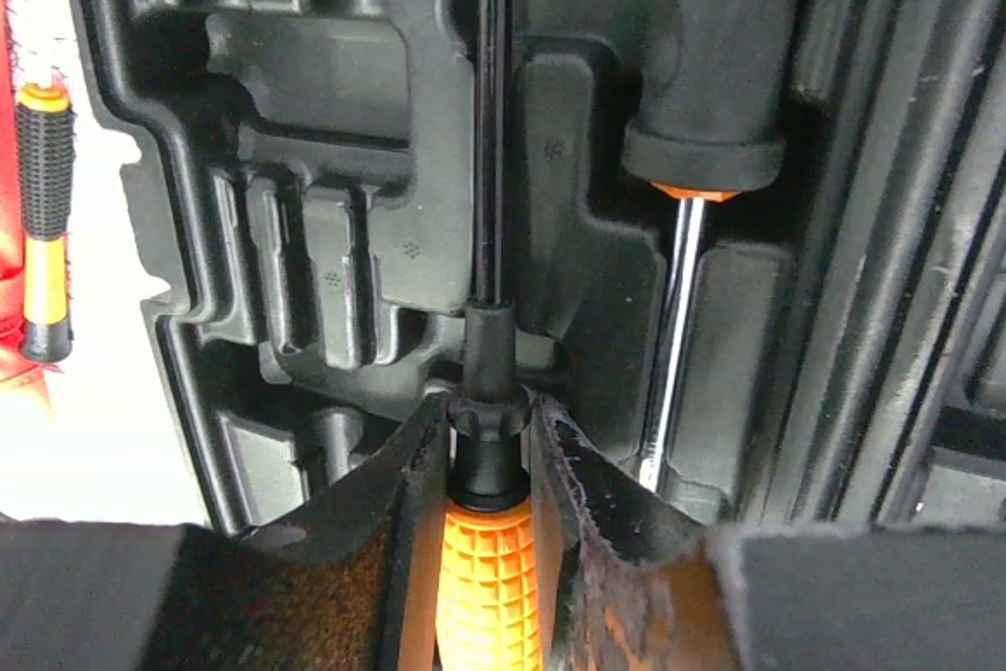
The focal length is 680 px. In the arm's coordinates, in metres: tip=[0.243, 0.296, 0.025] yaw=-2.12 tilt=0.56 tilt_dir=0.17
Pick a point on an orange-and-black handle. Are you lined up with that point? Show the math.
Orange-and-black handle: at (44, 108)
Spot straight below the gripper: (490, 407)
Gap right in the picture ≈ -0.132 m
Gap up in the picture ≈ 0.056 m
Picture right, in the arm's axes = (cos(yaw), sin(yaw)) = (cos(-2.12), sin(-2.12)) = (-0.522, -0.853)
Picture up, in the arm's axes = (-sin(yaw), cos(yaw)) = (0.853, -0.522)
Move = gap right * picture right + gap up * picture up = -0.132 * (-0.522, -0.853) + 0.056 * (0.853, -0.522) = (0.117, 0.083) m
Goal = tip + move = (0.243, 0.296) + (0.117, 0.083) = (0.360, 0.379) m
Distance to move = sqrt(0.117^2 + 0.083^2) = 0.143 m
Lined up (within 0.02 m)? 0.143 >= 0.02, so no
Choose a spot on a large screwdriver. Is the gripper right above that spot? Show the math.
Large screwdriver: at (704, 140)
Spot straight below the gripper: (490, 407)
Gap right in the picture ≈ 0.039 m
Gap up in the picture ≈ 0.063 m
Picture right, in the arm's axes = (cos(yaw), sin(yaw)) = (cos(-2.12), sin(-2.12)) = (-0.522, -0.853)
Picture up, in the arm's axes = (-sin(yaw), cos(yaw)) = (0.853, -0.522)
Move = gap right * picture right + gap up * picture up = 0.039 * (-0.522, -0.853) + 0.063 * (0.853, -0.522) = (0.033, -0.066) m
Goal = tip + move = (0.243, 0.296) + (0.033, -0.066) = (0.276, 0.230) m
Distance to move = sqrt(0.033^2 + (-0.066)^2) = 0.074 m
Lined up (within 0.02 m)? 0.074 >= 0.02, so no
